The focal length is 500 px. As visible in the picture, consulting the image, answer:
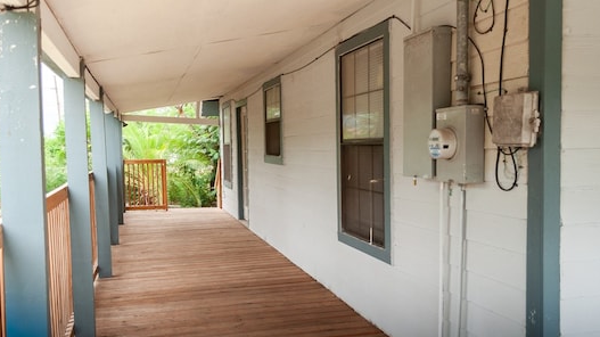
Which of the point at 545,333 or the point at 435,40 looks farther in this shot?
the point at 435,40

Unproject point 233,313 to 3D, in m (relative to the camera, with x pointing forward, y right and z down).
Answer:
(3.98, -0.53, 1.17)

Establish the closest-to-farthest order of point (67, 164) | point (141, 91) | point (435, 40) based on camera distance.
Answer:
point (435, 40) → point (67, 164) → point (141, 91)

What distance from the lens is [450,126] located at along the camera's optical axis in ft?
8.34

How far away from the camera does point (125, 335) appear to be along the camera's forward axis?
11.6 feet

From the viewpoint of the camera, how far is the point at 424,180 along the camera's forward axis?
2990 millimetres

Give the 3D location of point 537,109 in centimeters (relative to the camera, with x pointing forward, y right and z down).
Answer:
(212, 99, -24)

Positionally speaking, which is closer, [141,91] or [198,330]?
[198,330]

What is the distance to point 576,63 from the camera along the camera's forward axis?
2156mm

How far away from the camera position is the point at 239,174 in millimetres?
9163

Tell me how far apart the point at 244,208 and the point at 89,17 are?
648cm

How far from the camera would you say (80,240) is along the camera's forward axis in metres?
3.63

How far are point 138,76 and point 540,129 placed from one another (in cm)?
438

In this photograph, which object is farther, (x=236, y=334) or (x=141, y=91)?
(x=141, y=91)

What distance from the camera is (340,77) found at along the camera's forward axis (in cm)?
422

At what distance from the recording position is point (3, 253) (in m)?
2.01

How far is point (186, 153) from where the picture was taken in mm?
14881

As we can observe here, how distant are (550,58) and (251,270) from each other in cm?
400

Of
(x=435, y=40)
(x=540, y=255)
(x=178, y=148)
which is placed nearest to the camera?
(x=540, y=255)

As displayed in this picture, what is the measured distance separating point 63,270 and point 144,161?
25.9 feet

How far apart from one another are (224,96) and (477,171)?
326 inches

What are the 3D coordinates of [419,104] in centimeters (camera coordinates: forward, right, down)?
(285, 67, -36)

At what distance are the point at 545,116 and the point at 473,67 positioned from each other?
58 cm
